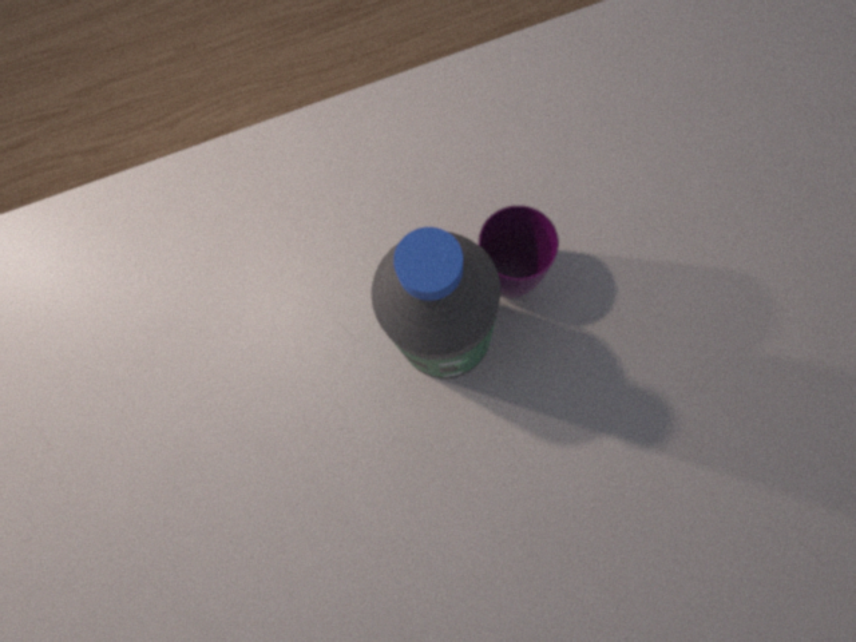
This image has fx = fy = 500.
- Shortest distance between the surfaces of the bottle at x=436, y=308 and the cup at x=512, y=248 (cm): 0.8
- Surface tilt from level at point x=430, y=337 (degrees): 57
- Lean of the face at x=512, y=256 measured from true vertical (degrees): 89
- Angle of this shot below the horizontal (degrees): 76
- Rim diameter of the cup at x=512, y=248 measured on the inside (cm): 4.9
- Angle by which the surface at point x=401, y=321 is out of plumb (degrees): 33
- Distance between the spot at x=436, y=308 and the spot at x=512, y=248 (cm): 16.8
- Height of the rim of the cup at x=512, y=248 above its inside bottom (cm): 6.1
